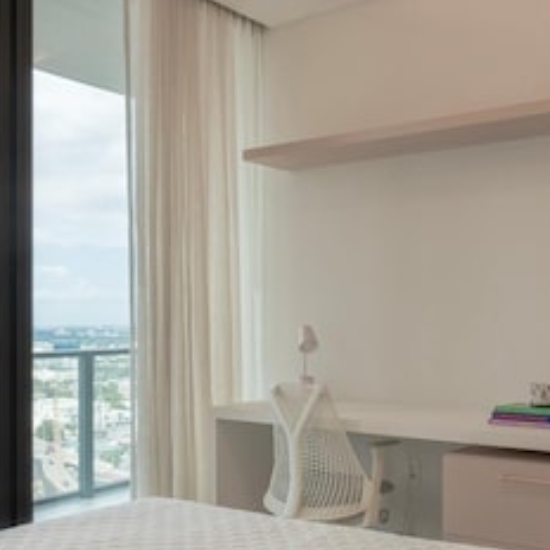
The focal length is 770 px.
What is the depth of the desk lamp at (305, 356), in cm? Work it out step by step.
Edges: (310, 325), (303, 382)
Actual size ≈ 26.4 cm
Size in pixels = sqrt((310 - 303)^2 + (382 - 325)^2) = 57 px
Distance from the camera = focal length * actual size / size in pixels = 770 * 26.4 / 57 = 356.6 cm
